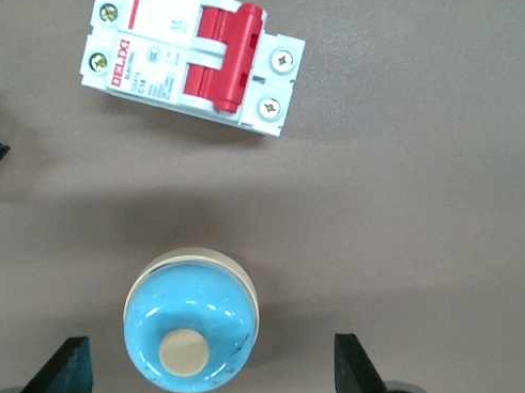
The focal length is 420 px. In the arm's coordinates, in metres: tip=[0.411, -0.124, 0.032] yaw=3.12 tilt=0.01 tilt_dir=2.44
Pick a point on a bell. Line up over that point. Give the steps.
Bell: pixel (191, 319)
Spot straight below the gripper: (213, 338)
Offset right in the image ≈ -0.008 m
Offset up in the image ≈ 0.008 m
Image right, in the arm's axes = (cos(yaw), sin(yaw)) = (cos(3.12), sin(3.12)) = (-1.000, 0.022)
Image up, in the arm's axes = (-sin(yaw), cos(yaw)) = (-0.022, -1.000)
Move = offset right × image right + offset up × image up = -0.008 × (-1.000, 0.022) + 0.008 × (-0.022, -1.000) = (0.008, -0.008) m
New position = tip + move = (0.411, -0.124) + (0.008, -0.008) = (0.419, -0.132) m
Distance to move = √(0.008² + (-0.008)²) = 0.011 m
Lined up already (within 0.02 m)? 0.011 < 0.02, so yes
